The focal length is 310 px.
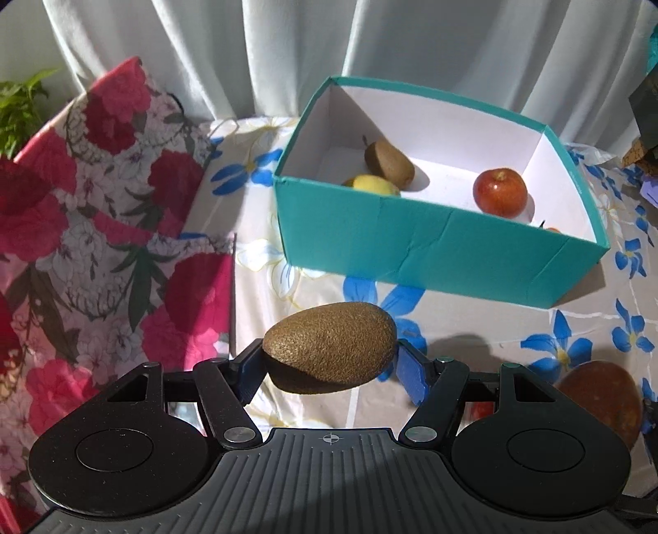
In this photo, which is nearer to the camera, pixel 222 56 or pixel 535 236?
pixel 535 236

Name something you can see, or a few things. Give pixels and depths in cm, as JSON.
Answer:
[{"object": "red-and-pink floral fabric", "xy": [103, 247], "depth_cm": 24.1}]

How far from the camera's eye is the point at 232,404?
0.07 metres

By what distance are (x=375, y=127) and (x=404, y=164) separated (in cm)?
7.4

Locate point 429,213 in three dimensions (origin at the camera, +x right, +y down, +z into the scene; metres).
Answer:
(0.068, -0.039, 0.200)

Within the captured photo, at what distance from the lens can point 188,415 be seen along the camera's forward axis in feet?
0.66

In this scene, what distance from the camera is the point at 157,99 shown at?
29.6 centimetres

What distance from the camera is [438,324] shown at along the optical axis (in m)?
0.27

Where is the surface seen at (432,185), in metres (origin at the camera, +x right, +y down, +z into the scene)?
(0.130, -0.109, 0.364)

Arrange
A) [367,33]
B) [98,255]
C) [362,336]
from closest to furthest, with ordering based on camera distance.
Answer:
1. [362,336]
2. [98,255]
3. [367,33]

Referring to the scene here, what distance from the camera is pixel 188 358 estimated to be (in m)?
0.24

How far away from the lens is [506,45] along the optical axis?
1.077 ft

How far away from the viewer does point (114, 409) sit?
6.1 centimetres

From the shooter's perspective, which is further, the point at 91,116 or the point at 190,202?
the point at 190,202

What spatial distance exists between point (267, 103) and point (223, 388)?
0.46m

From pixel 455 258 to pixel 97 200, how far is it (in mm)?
336

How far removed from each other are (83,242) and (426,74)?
508 mm

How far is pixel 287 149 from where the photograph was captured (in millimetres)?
231
